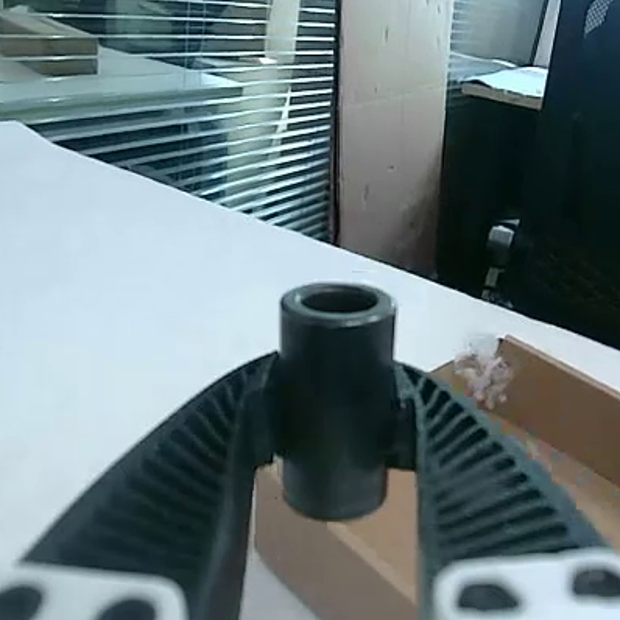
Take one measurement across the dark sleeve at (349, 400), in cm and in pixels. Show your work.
Physical size ≈ 1.9 cm
Edge pixels: (279, 401), (396, 400)
Apparent size = √((396 − 279)² + (401 − 400)²) = 117 px
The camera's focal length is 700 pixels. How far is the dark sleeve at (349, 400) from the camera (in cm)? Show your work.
Distance = focal length × physical size ÷ apparent size = 700 × 1.9 ÷ 117 = 11.4 cm
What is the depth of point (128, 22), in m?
1.02
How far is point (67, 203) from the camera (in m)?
0.52
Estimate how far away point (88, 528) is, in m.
0.09
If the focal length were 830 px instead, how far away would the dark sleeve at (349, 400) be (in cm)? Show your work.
Distance = focal length × physical size ÷ apparent size = 830 × 1.9 ÷ 117 = 13.5 cm
